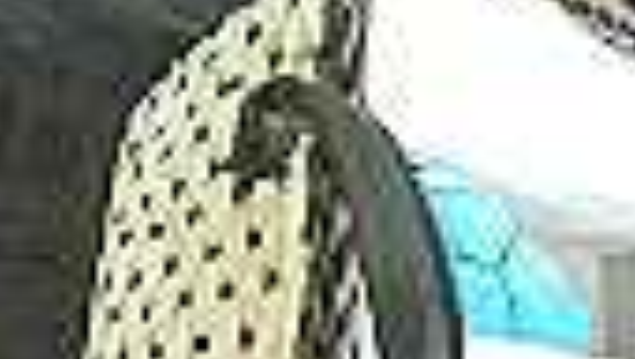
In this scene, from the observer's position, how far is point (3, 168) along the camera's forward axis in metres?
0.612

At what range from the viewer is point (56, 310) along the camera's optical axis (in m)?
0.623

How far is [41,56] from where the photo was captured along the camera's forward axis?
65.1 centimetres

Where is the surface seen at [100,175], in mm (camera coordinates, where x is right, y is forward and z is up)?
(-223, 672, 4)

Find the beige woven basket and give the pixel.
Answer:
(197, 325)

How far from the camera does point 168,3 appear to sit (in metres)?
0.752

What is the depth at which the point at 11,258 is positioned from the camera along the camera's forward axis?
60.4cm

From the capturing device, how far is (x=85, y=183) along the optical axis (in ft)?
2.167

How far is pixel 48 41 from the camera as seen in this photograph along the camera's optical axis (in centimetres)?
65.9

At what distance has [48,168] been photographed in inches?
25.18

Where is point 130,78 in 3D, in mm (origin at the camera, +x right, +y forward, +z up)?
(-201, 710, 109)
